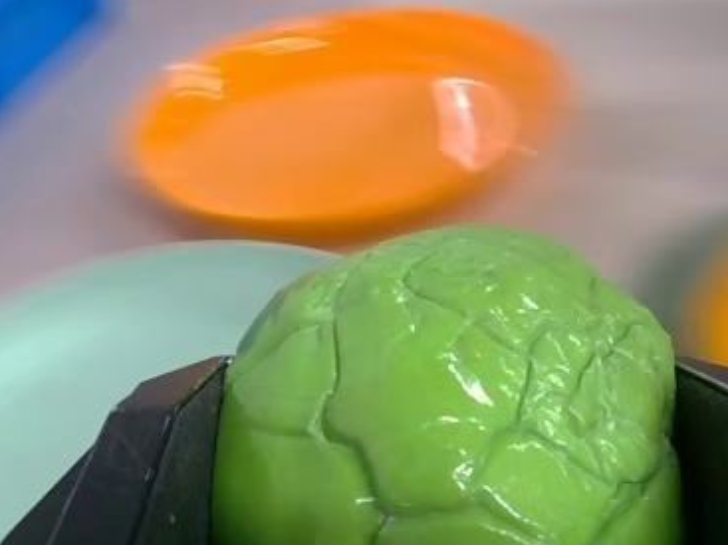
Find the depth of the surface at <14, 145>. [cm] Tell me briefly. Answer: The distance between the lens and the surface at <14, 145> is 42.3 cm.
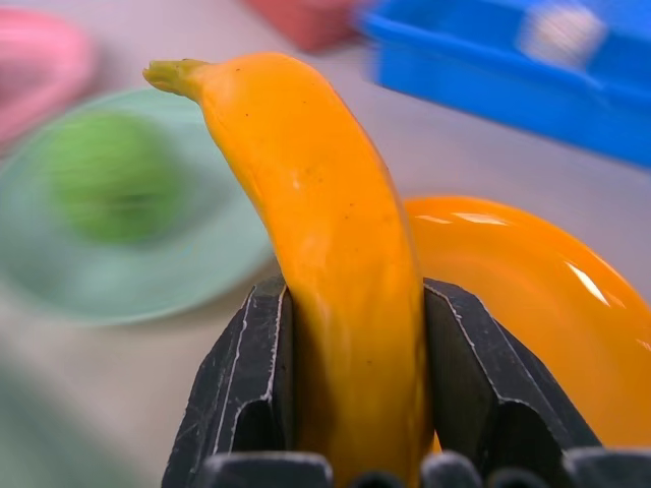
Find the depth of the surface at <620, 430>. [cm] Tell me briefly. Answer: The distance between the lens and the surface at <620, 430> is 19.1 cm.
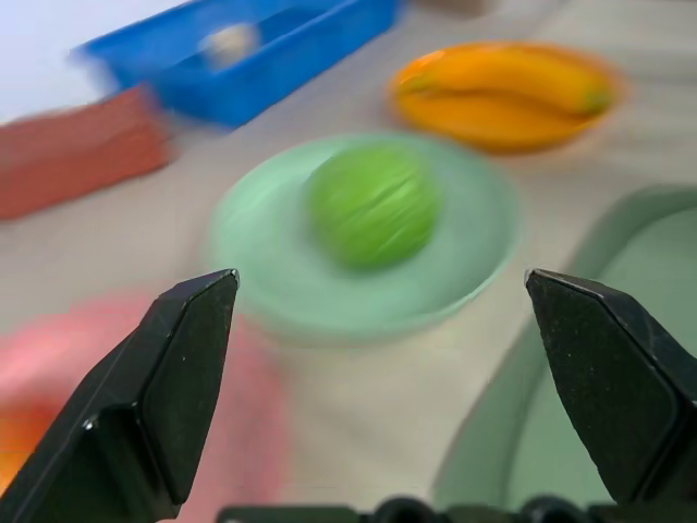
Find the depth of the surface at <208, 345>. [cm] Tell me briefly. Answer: The distance between the lens and the surface at <208, 345> is 8.3 cm.
